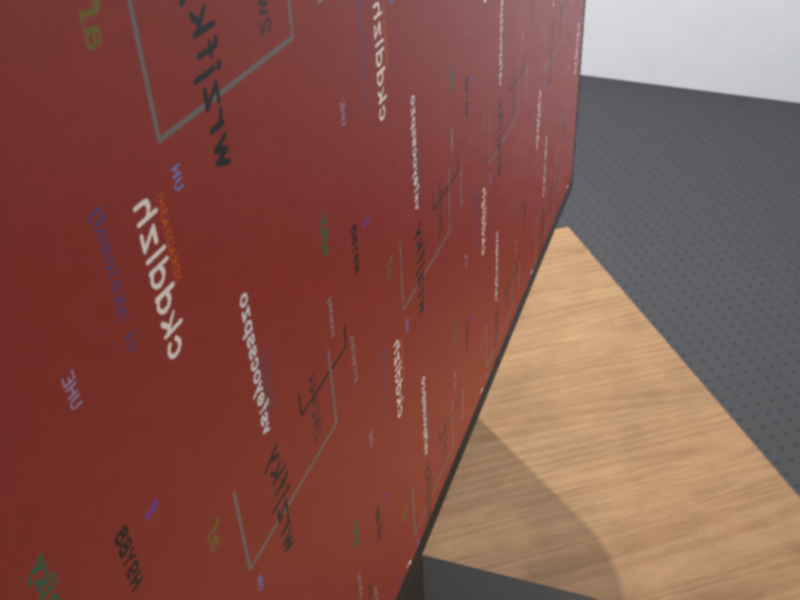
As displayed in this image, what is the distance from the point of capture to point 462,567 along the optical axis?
1.645 ft

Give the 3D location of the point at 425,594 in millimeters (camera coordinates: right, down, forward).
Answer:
(14, 159, 488)

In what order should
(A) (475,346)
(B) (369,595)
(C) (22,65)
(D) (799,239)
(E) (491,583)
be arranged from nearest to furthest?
(C) (22,65), (B) (369,595), (A) (475,346), (E) (491,583), (D) (799,239)

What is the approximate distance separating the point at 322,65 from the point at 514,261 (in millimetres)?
246

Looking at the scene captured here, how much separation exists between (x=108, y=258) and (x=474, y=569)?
1.351 ft

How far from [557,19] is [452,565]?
0.293 metres

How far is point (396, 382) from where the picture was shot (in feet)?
0.885

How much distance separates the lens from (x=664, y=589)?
0.497 m

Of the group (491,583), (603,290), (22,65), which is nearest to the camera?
(22,65)

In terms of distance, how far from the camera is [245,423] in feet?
0.581

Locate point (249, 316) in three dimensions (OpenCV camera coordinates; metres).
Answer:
(-0.028, 0.003, 0.171)

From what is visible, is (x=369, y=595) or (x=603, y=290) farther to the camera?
(x=603, y=290)

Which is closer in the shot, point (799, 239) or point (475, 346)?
point (475, 346)

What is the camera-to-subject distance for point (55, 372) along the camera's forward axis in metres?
0.120

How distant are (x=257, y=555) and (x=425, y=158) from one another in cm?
12.4

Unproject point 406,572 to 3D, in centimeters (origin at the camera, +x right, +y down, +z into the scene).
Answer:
(0.2, 9.5, 31.7)

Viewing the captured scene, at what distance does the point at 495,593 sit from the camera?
48.6 centimetres

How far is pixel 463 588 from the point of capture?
490mm

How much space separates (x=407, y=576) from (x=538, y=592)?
18.9cm

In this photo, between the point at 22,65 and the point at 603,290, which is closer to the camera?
the point at 22,65

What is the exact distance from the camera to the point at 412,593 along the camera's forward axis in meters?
0.373

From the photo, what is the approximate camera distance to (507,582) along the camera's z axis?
492mm

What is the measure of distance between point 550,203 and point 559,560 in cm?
20.3
